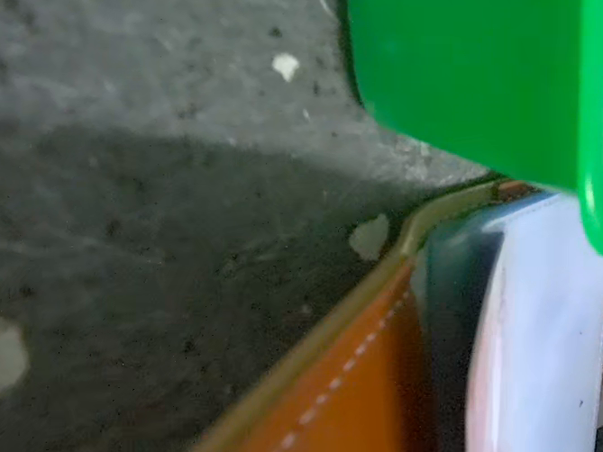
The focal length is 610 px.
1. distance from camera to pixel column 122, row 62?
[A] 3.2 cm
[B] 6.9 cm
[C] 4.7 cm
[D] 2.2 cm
B
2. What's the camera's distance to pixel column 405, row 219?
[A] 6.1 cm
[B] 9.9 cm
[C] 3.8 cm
B
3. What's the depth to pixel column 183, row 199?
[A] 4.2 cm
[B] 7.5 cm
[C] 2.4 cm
B
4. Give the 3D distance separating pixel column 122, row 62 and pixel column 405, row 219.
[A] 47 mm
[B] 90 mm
A
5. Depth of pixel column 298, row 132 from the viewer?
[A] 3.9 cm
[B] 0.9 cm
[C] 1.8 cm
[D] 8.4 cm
D
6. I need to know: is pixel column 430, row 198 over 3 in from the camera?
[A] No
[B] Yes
B
